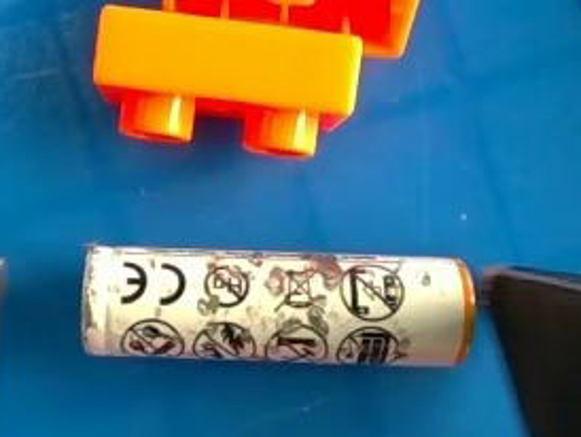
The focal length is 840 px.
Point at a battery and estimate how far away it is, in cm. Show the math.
Position in the image: (276, 310)
Edge pixels: (81, 299), (473, 314)
Apparent size = √((473 - 81)² + (314 - 299)²) = 392 px
Real size ≈ 4.7 cm
Distance from the camera = focal length · real size / apparent size = 840 · 4.7 / 392 = 10.1 cm
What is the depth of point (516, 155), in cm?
11.4
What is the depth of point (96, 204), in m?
0.11
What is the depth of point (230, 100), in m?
0.10
